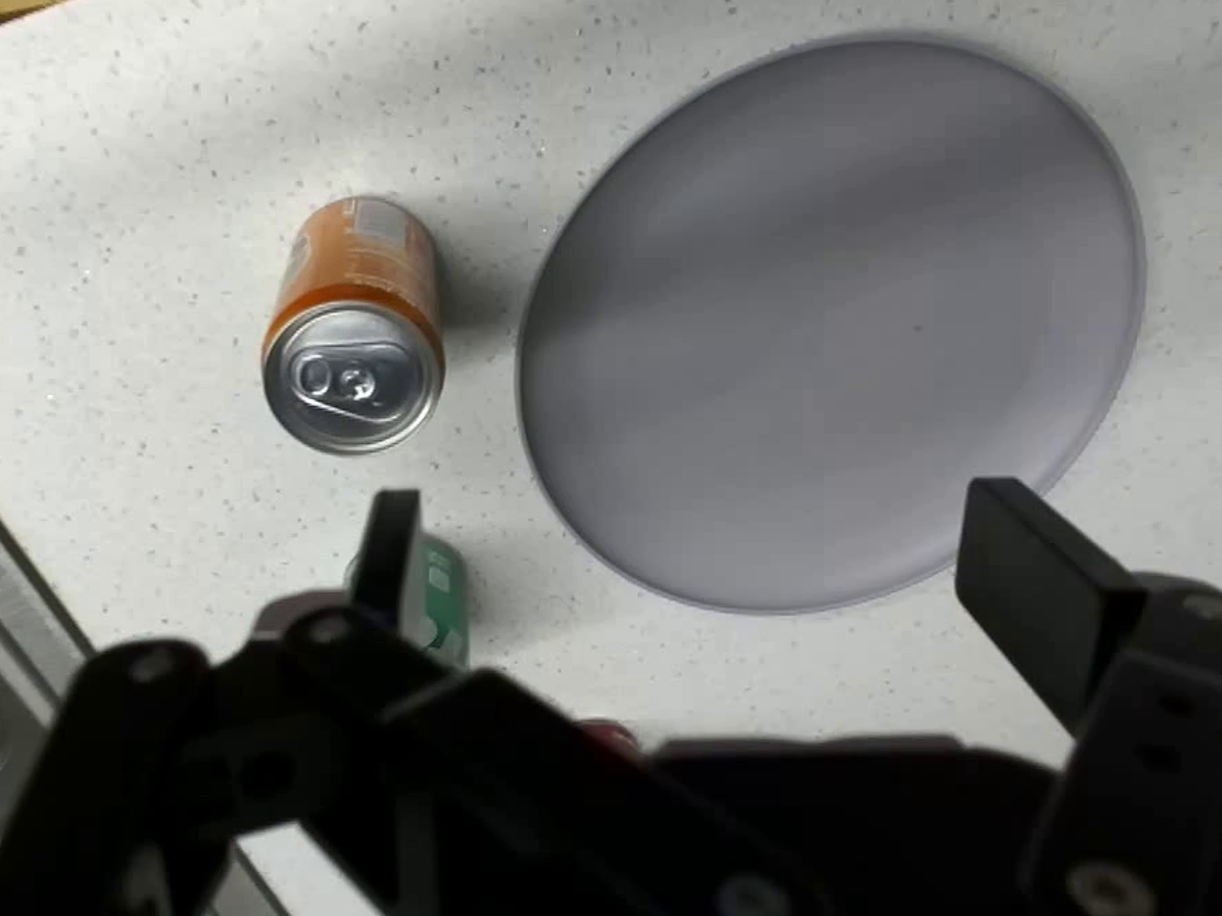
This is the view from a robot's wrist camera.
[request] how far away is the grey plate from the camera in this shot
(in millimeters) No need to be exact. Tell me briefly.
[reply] About 422 mm from the camera.
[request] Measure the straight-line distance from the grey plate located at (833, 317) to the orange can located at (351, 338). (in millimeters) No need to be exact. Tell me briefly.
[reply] About 222 mm.
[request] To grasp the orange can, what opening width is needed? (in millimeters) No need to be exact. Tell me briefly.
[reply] Maybe 51 mm.
